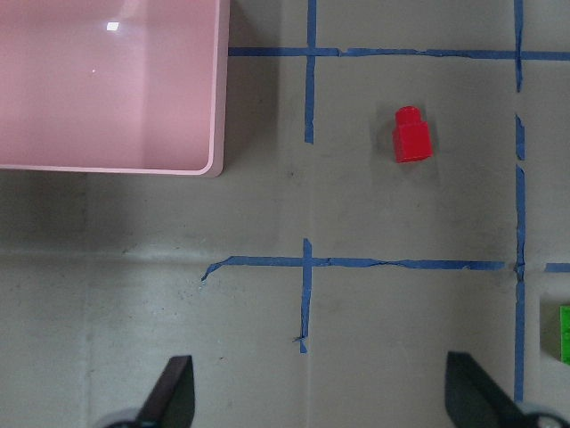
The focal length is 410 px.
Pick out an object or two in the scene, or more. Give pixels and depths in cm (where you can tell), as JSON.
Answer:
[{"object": "box", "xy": [107, 168]}, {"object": "red block", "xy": [410, 135], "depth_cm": 43.6}]

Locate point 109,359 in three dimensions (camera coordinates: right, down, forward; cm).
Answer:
(-20.0, 16.5, 46.8)

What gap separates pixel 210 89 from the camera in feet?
1.543

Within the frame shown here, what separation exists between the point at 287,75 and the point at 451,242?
265mm

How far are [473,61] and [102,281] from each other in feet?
1.601

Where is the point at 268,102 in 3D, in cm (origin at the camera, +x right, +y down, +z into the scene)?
(-2.1, -12.6, 47.1)

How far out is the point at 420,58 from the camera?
0.469 metres

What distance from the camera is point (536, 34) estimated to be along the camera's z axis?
467mm

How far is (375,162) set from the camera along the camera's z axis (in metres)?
0.467

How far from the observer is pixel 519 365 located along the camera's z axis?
18.08 inches

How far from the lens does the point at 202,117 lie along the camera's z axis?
470 mm

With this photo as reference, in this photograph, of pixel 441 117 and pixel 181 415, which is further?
pixel 441 117

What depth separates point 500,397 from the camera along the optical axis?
0.114 m

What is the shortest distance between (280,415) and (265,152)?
29.5 cm

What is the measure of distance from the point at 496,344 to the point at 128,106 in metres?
0.493

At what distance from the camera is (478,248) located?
0.463 meters
